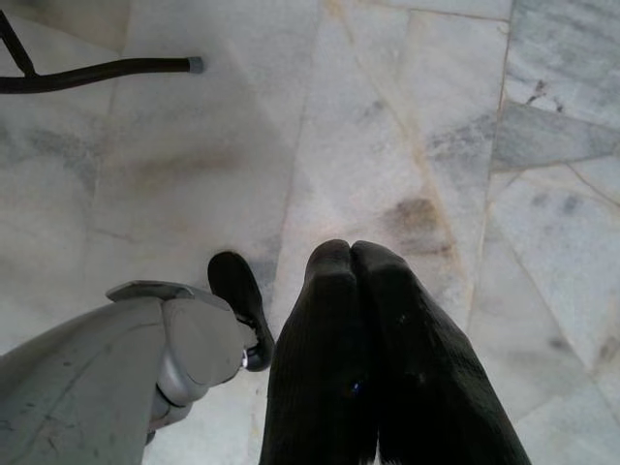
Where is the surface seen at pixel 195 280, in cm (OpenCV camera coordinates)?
(-19.5, 8.8, 65.3)

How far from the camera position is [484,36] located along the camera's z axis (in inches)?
26.65

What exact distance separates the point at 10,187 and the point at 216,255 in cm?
37.8

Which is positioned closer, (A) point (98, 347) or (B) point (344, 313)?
(B) point (344, 313)

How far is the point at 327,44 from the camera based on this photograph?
672 millimetres

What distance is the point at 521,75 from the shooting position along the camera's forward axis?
675mm

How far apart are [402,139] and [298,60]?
22.4cm

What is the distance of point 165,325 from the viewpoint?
269 mm

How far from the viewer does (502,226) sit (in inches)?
25.98

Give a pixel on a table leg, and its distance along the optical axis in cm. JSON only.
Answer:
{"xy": [98, 73], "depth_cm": 55.1}

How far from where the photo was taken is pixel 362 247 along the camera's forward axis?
88 mm

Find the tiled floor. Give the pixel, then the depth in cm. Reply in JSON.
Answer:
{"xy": [407, 127], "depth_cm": 66.6}

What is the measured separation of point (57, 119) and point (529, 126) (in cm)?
81.5

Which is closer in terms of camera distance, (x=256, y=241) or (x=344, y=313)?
(x=344, y=313)

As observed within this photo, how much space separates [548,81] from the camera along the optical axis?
0.675m

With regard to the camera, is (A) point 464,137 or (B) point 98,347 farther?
(A) point 464,137

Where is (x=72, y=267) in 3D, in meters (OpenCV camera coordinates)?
(-0.406, 0.068, 0.656)

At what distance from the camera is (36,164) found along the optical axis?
66.5 cm

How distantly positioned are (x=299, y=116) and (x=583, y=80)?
49.9cm
